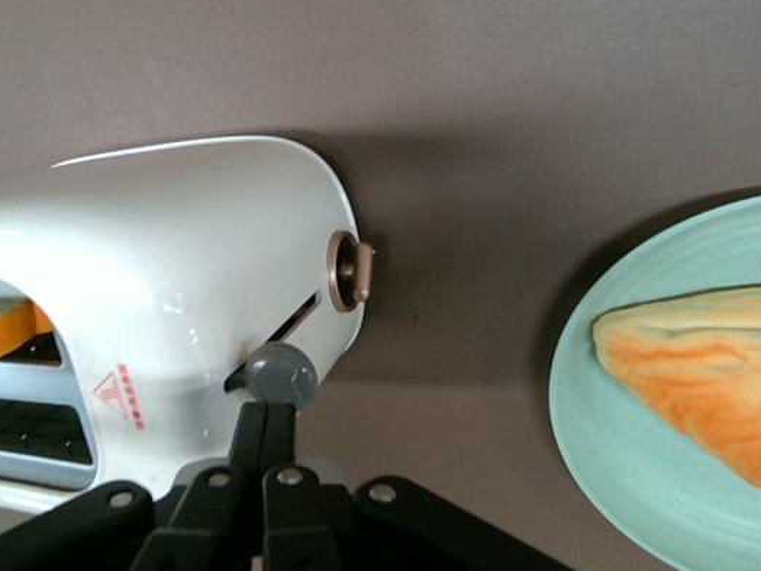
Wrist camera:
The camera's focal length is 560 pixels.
<question>The length of the brass dial @ (350, 273) is what, in cm? Round it. Leave out the unit.</question>
<answer>4</answer>
<question>Which is the more distant of the grey toaster button @ (281, 376) and the brass dial @ (350, 273)?</question>
<answer>brass dial</answer>
